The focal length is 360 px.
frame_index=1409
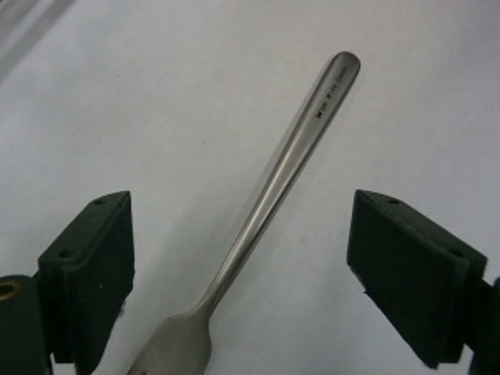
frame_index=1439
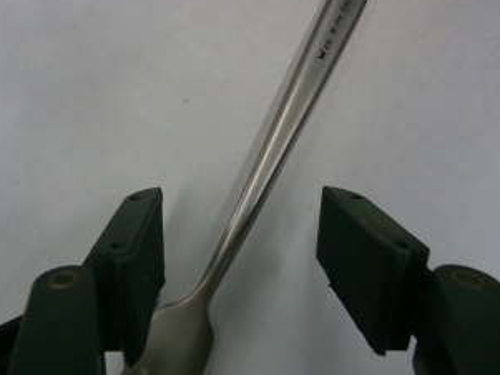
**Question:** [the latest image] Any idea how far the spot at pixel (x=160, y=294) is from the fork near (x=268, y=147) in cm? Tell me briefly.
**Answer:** Just about 6.2 cm.

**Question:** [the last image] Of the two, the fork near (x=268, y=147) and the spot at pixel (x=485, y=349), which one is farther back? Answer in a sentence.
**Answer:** The fork near (x=268, y=147) is deeper.

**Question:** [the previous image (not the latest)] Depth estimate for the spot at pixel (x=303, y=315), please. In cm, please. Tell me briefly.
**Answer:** Roughly 14.0 cm.

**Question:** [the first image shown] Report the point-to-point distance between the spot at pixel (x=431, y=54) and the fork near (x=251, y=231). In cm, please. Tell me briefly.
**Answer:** 12.1 cm

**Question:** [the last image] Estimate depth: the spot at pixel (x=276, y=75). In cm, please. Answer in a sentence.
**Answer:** The camera is 13.1 cm from the spot at pixel (x=276, y=75).

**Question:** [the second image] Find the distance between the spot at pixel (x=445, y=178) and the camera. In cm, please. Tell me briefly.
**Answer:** Depth: 13.6 cm.

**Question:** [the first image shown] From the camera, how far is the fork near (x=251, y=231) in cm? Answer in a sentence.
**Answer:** I'd estimate 14.4 cm.

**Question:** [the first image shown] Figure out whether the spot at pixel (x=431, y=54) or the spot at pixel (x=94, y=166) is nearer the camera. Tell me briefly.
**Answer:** the spot at pixel (x=94, y=166)

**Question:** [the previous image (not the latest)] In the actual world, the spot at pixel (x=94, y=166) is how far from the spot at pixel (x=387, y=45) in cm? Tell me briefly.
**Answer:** 14.4 cm

